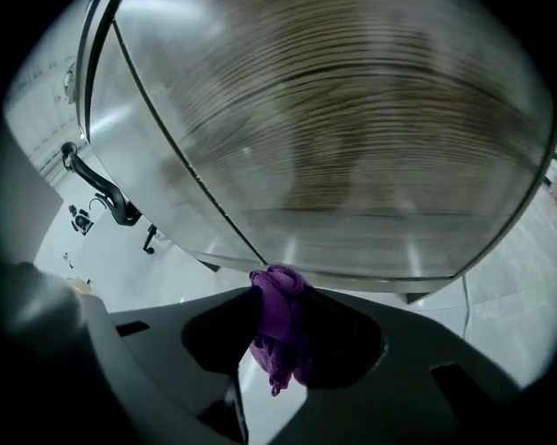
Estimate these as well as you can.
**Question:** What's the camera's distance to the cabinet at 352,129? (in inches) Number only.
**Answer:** 2.4

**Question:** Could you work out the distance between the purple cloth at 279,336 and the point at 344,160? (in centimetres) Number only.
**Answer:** 13.2

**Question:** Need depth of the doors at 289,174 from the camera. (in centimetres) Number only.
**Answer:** 9.9

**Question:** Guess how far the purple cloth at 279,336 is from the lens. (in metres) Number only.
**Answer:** 0.081

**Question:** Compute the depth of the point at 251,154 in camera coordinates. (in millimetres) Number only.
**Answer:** 92

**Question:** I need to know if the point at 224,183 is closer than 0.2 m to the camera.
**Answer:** Yes.

